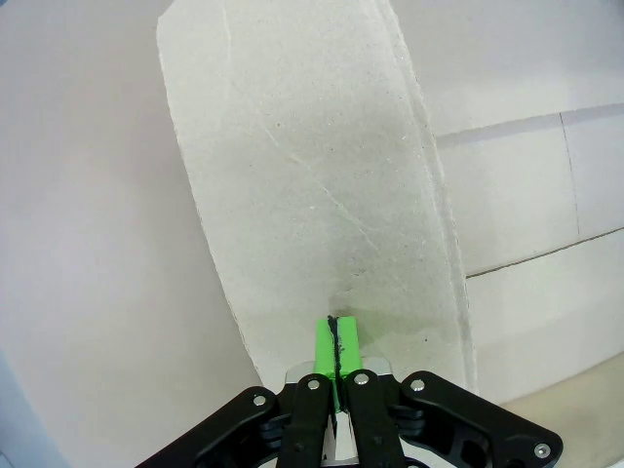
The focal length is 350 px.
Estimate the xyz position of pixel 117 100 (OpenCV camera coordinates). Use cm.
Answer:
(-14.1, -10.1, 21.8)

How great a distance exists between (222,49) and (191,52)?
0.73 inches

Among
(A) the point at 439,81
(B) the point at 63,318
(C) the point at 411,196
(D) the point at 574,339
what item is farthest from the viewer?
(B) the point at 63,318

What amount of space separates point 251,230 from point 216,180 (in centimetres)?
2.9

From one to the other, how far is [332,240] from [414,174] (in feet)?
0.151

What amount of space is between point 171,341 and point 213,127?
0.179 m

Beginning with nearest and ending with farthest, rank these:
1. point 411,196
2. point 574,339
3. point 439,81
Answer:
point 411,196, point 439,81, point 574,339

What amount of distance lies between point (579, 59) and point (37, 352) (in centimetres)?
56.1

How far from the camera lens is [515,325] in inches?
8.89

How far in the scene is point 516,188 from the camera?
206 mm

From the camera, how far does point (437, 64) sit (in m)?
0.193

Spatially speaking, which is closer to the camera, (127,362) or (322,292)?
(322,292)

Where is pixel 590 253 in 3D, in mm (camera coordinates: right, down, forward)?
(212, 10, 208)

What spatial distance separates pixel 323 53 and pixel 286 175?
0.057m

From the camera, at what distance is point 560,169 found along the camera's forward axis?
0.652 ft

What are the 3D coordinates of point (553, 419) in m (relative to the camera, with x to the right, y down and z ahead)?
(0.189, 0.140, 0.202)

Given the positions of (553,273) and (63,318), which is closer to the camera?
(553,273)

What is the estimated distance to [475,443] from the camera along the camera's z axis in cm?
8.0

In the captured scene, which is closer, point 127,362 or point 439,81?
point 439,81

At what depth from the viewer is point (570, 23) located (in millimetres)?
171

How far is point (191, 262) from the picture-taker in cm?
23.9

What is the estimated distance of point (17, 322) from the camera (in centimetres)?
28.1

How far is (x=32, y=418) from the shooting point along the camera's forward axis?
32.1 cm
